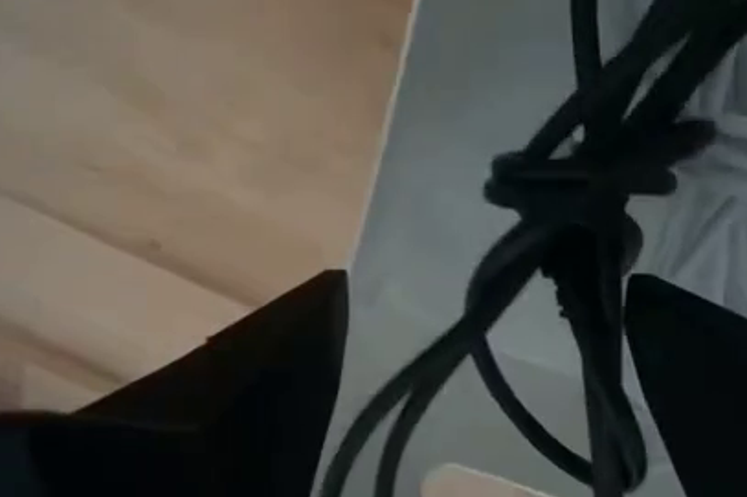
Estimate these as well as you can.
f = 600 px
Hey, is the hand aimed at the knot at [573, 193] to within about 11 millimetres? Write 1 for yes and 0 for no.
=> 0
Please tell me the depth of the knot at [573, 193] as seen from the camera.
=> Depth: 118 millimetres.
